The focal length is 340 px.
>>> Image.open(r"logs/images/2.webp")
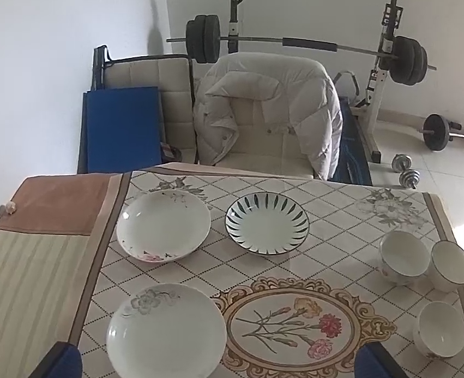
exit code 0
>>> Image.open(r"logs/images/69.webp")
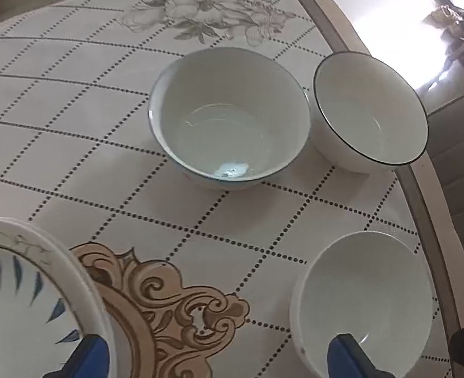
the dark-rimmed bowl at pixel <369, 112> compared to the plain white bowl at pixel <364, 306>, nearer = the plain white bowl
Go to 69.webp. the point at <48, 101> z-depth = 0.29 meters
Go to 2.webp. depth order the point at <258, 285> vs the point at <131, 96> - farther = the point at <131, 96>
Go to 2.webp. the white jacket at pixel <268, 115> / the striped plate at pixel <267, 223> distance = 0.68 meters
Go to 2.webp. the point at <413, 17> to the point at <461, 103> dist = 0.88 meters
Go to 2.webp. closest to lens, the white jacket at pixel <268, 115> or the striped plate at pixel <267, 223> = the striped plate
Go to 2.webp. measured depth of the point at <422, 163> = 2.16 meters
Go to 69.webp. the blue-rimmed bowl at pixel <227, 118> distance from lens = 0.30 meters
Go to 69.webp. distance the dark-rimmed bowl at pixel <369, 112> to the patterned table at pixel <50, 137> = 0.32 meters
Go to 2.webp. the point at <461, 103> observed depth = 2.31 meters
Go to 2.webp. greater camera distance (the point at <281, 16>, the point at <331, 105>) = the point at <281, 16>
